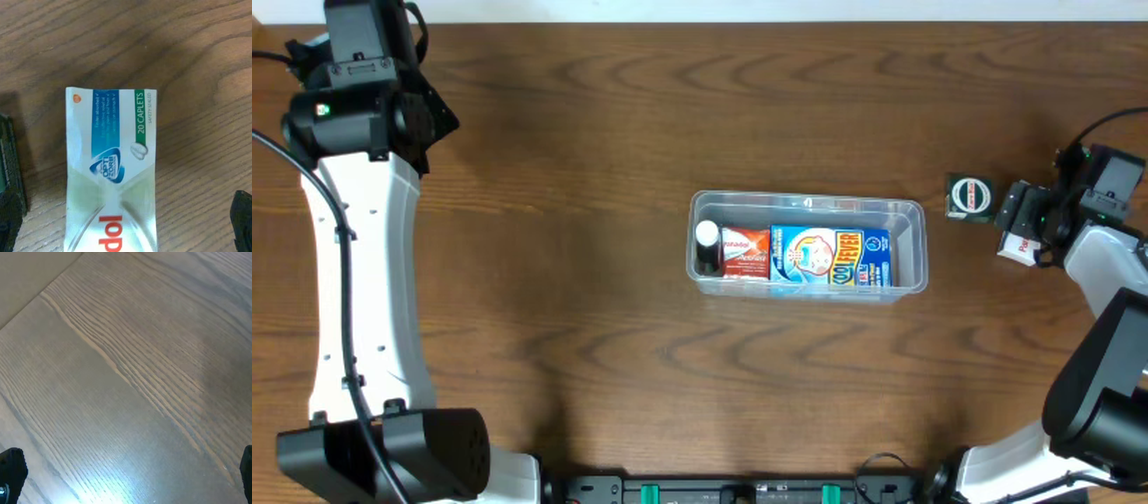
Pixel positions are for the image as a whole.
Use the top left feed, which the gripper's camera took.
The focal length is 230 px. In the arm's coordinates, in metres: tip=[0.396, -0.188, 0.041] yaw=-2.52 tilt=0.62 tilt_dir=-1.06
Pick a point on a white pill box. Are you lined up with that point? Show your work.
White pill box: pixel (111, 154)
Going straight down, the gripper lands at: (122, 201)
Error right in the image ≈ -0.006 m
Error up in the image ≈ 0.023 m
Image right, in the arm's axes = (cos(yaw), sin(yaw)) = (cos(-2.52), sin(-2.52)) = (-0.813, -0.582)
Image up, in the arm's axes = (-sin(yaw), cos(yaw)) = (0.582, -0.813)
Move = error right × image right + error up × image up = -0.006 × (-0.813, -0.582) + 0.023 × (0.582, -0.813) = (0.018, -0.015) m
Target = tip + move = (0.396, -0.188) + (0.018, -0.015) = (0.414, -0.203) m
Distance to move = √(0.018² + (-0.015)²) = 0.023 m
Lined up (within 0.02 m)? 0.023 ≥ 0.02, so no
